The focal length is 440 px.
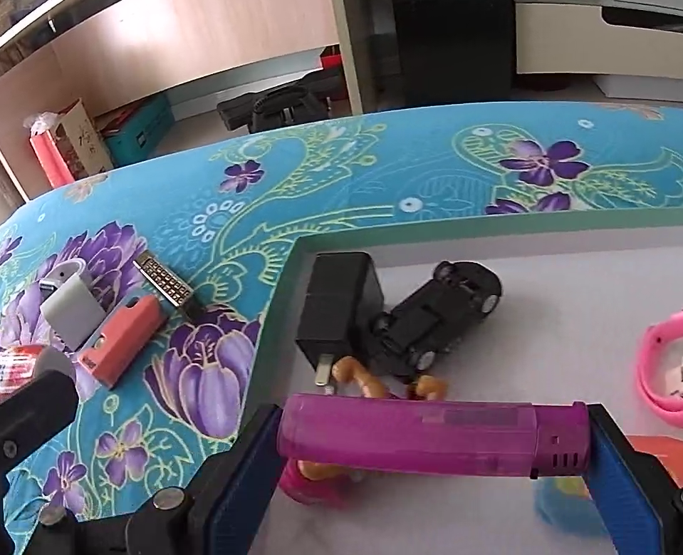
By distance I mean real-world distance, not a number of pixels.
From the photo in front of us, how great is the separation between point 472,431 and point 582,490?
0.260ft

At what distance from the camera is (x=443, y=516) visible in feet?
0.517

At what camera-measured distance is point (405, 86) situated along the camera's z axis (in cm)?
118.8

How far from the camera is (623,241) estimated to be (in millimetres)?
220

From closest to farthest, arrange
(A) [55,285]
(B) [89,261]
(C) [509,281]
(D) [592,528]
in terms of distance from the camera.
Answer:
(D) [592,528]
(C) [509,281]
(A) [55,285]
(B) [89,261]

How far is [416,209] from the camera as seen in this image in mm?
291

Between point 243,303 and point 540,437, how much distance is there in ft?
0.730

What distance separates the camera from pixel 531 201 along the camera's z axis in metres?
0.271

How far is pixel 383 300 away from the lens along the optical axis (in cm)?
24.5

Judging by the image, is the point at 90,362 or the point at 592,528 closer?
the point at 592,528

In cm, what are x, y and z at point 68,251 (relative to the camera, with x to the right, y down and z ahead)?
(-28.4, -2.8, 38.6)

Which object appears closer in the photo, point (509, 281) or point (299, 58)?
point (509, 281)

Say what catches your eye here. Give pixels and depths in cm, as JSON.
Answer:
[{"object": "purple lighter", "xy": [429, 438], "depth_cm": 9.8}, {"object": "black charger", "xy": [337, 307], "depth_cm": 20.1}, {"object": "black toy car", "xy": [441, 315], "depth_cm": 19.9}]

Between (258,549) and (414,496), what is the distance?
0.249ft

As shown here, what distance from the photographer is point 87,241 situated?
387mm

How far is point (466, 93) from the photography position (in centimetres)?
117.4

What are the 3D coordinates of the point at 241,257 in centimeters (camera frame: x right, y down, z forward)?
(-7.1, -1.4, 30.5)

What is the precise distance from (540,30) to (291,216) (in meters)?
1.116
